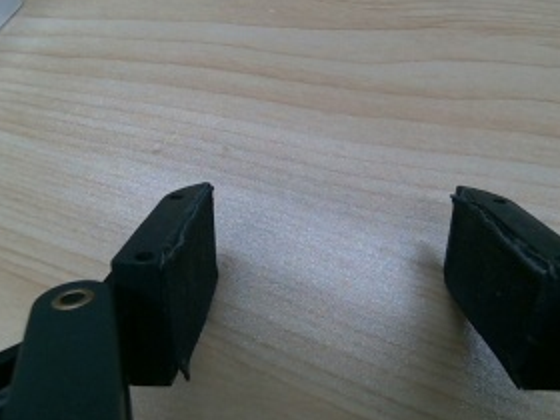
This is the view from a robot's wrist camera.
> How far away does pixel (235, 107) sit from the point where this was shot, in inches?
5.3 in.
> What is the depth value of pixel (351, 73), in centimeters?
13.9 cm.
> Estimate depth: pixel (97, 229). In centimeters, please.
11.5 cm.
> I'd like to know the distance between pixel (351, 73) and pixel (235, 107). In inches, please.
1.5 in.
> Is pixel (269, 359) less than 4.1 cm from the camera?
No.
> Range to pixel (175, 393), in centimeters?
9.5 cm.
